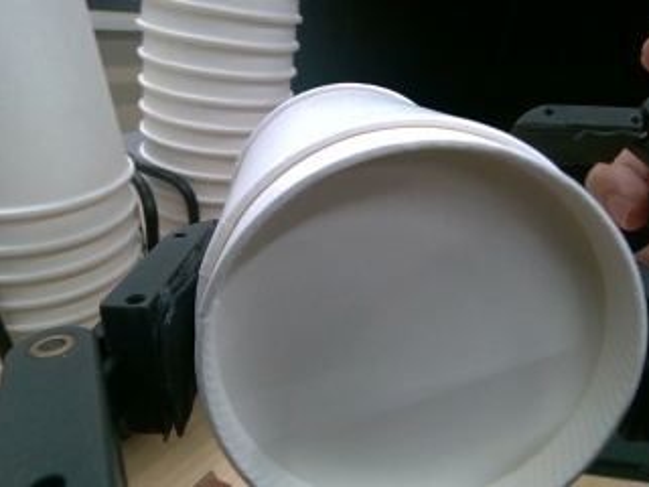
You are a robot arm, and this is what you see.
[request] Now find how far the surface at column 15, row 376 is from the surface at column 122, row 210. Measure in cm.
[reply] 15.3
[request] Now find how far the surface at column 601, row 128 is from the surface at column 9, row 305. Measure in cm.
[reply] 22.8
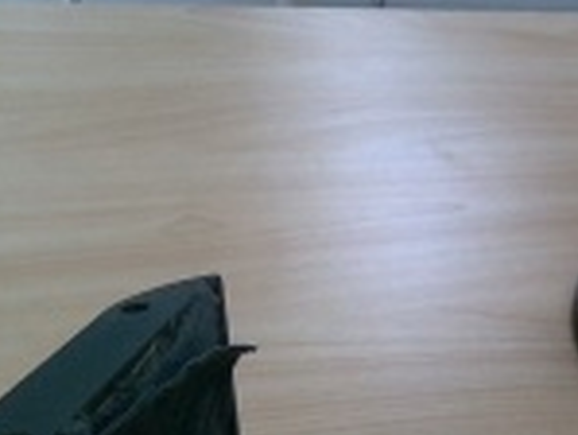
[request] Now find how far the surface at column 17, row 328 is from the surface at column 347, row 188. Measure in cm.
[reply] 12.9
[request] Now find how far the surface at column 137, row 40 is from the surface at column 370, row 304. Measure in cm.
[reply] 21.5
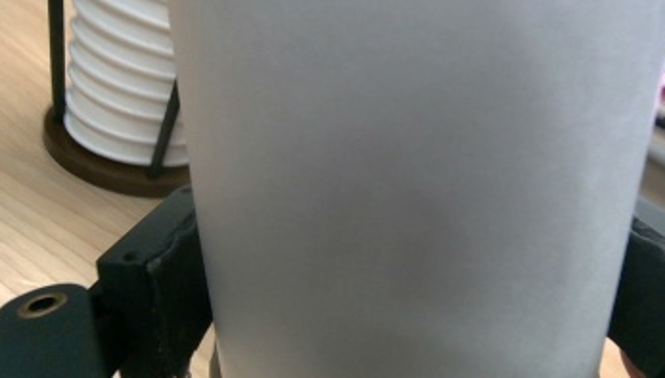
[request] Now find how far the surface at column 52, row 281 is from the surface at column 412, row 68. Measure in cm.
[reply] 20.4
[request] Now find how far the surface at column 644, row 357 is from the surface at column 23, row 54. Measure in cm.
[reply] 39.6
